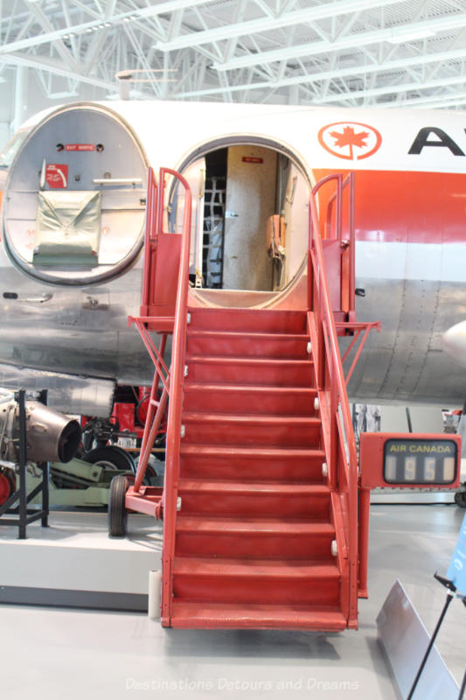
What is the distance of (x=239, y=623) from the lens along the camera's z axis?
161 inches

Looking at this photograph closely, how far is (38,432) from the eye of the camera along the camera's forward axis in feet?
21.0

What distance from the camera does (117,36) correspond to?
68.0 ft

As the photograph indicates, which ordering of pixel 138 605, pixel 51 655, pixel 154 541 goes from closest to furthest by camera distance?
pixel 51 655 → pixel 138 605 → pixel 154 541

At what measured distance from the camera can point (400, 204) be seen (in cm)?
685

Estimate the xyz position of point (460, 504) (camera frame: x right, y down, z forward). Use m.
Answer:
(3.11, 2.11, 9.12)

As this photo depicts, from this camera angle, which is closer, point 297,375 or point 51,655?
point 51,655

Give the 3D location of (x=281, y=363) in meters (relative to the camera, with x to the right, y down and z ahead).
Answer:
(0.42, 0.12, 5.76)

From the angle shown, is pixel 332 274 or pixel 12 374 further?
pixel 12 374

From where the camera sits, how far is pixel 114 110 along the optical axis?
714 cm

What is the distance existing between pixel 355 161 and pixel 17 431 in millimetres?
4376

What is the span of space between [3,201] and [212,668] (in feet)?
16.9

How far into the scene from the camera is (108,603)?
5113 mm

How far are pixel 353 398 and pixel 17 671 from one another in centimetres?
475

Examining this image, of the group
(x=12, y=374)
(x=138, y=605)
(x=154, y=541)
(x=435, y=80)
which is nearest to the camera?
(x=138, y=605)

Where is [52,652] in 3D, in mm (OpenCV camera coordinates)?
(-1174, 1959, 4320)

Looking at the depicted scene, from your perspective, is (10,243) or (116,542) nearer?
(116,542)

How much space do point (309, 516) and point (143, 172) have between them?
4.00 m

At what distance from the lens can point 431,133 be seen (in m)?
7.18

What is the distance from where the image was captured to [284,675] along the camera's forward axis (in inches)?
159

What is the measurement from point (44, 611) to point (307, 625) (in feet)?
6.97

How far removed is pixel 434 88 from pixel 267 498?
24.1m

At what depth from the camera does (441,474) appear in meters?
4.68
